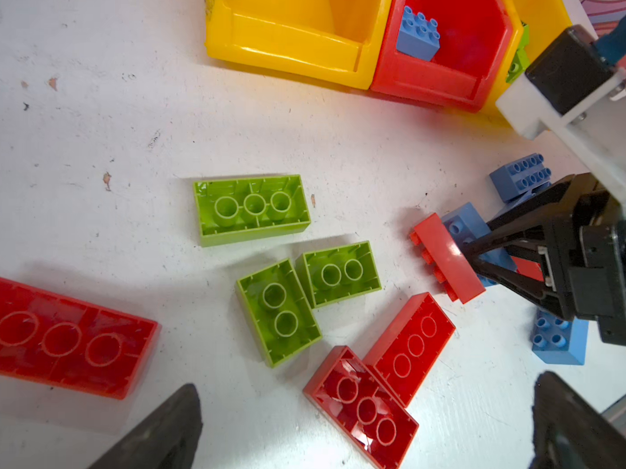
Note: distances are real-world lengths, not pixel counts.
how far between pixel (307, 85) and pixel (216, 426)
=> 0.233 metres
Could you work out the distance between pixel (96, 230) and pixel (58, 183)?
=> 0.030 metres
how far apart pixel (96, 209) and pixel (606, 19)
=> 0.923 metres
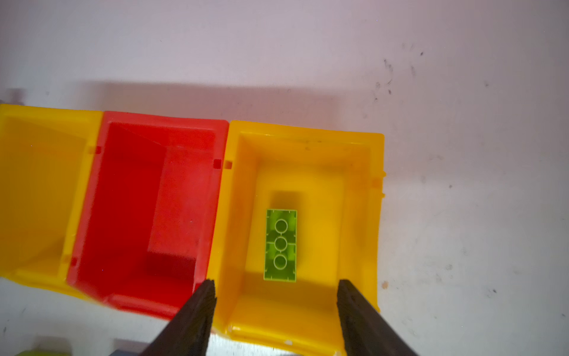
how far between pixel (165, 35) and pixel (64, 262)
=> 0.277 metres
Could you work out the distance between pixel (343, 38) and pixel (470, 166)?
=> 0.193 metres
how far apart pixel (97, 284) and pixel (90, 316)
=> 0.111 metres
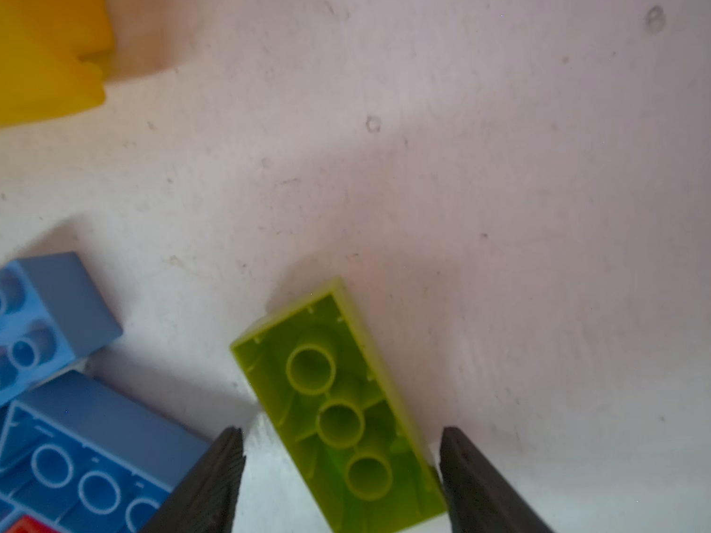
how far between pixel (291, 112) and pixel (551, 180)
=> 0.078 metres
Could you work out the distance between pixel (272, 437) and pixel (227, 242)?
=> 0.065 metres
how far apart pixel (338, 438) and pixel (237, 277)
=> 0.055 metres
